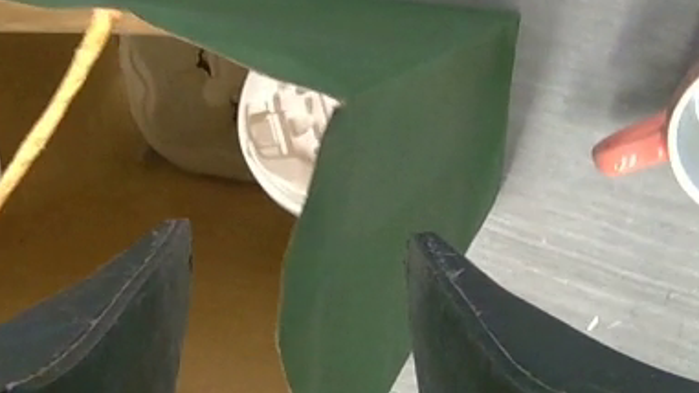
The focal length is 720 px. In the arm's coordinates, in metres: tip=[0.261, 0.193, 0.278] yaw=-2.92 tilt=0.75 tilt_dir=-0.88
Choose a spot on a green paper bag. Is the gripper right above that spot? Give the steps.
Green paper bag: at (296, 346)
Going straight down, the gripper lands at: (295, 247)
Error right in the image ~ 0.000 m
Error up in the image ~ -0.022 m
Image right, in the arm's axes = (cos(yaw), sin(yaw)) = (cos(-2.92), sin(-2.92)) = (-0.976, -0.220)
Image up, in the arm's axes = (-sin(yaw), cos(yaw)) = (0.220, -0.976)
Move = error right * image right + error up * image up = 0.000 * (-0.976, -0.220) + (-0.022) * (0.220, -0.976) = (-0.005, 0.021) m
New position = tip + move = (0.261, 0.193) + (-0.005, 0.021) = (0.256, 0.214) m
Length of the move = sqrt((-0.005)**2 + 0.021**2) = 0.022 m
Lined up (within 0.02 m)? 0.022 >= 0.02, so no
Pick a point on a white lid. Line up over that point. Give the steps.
White lid: at (283, 116)
Going straight down, the gripper lands at: (295, 247)
Error right in the image ~ -0.062 m
Error up in the image ~ 0.005 m
Image right, in the arm's axes = (cos(yaw), sin(yaw)) = (cos(-2.92), sin(-2.92)) = (-0.976, -0.220)
Image up, in the arm's axes = (-sin(yaw), cos(yaw)) = (0.220, -0.976)
Move = error right * image right + error up * image up = -0.062 * (-0.976, -0.220) + 0.005 * (0.220, -0.976) = (0.062, 0.009) m
New position = tip + move = (0.261, 0.193) + (0.062, 0.009) = (0.323, 0.202) m
Length of the move = sqrt(0.062**2 + 0.009**2) = 0.063 m
Lined up to begin with (within 0.02 m)? 0.063 >= 0.02, so no
